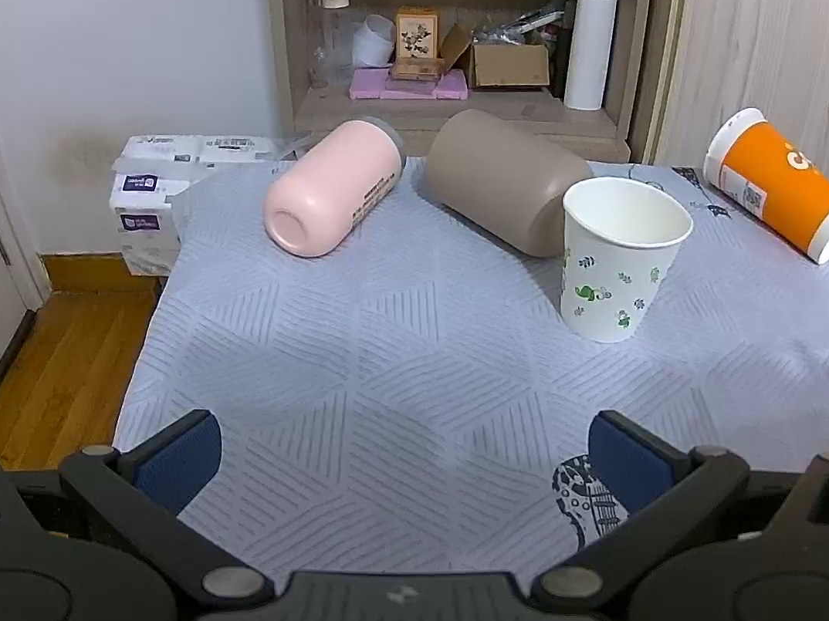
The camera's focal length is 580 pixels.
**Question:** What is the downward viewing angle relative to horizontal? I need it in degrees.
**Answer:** 42

